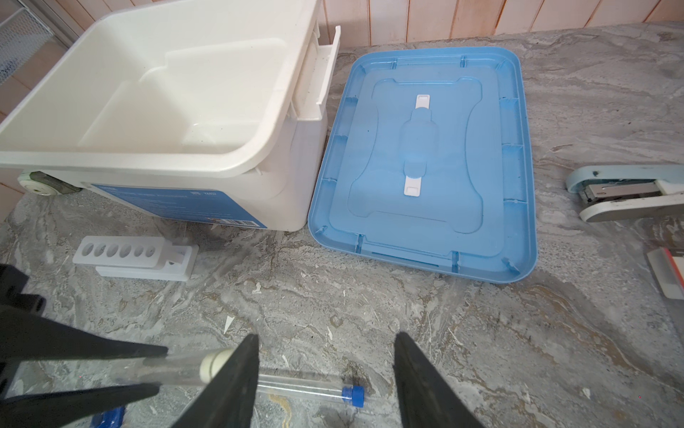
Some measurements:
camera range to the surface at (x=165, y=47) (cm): 34.3
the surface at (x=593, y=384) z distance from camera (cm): 19.9
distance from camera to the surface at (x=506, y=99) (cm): 32.5
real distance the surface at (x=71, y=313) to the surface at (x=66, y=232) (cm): 15.4
